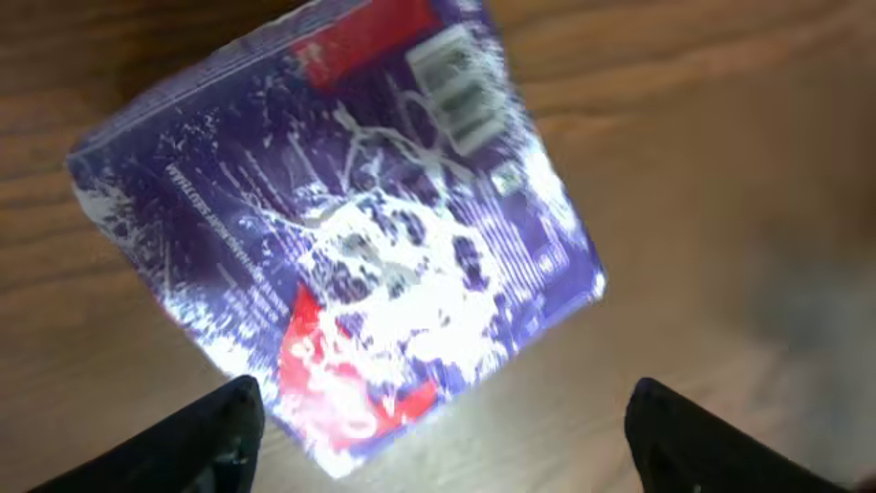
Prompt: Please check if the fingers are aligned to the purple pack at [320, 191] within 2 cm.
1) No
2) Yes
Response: 1

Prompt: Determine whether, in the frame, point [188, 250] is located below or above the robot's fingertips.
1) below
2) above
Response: 2

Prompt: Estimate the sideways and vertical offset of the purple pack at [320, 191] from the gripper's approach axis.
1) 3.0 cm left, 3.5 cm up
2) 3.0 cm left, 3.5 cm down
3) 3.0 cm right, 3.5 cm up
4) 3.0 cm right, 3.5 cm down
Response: 1

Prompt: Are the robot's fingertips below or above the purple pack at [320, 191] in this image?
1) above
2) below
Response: 2

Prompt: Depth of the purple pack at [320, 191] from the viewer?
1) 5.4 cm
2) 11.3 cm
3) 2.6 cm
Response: 2

